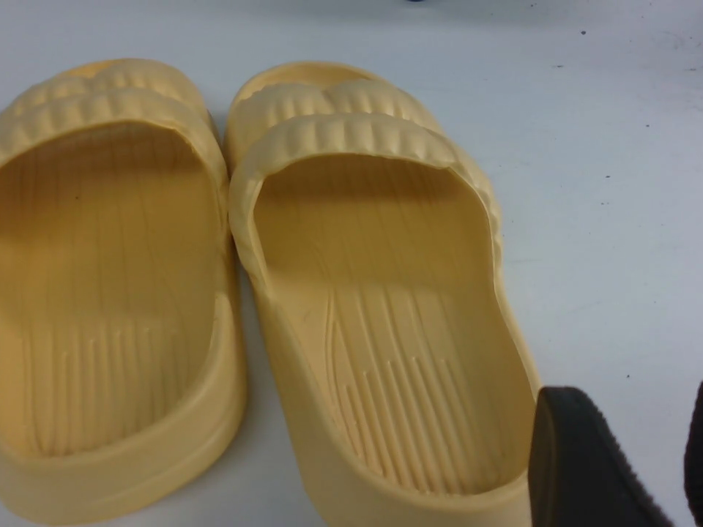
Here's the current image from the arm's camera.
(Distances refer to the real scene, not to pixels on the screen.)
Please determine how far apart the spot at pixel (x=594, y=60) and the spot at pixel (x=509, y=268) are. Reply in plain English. Best guess: 190 millimetres.
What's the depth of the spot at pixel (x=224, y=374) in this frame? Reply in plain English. 218 millimetres or so.
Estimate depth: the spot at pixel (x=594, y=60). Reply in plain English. It's about 397 millimetres away.
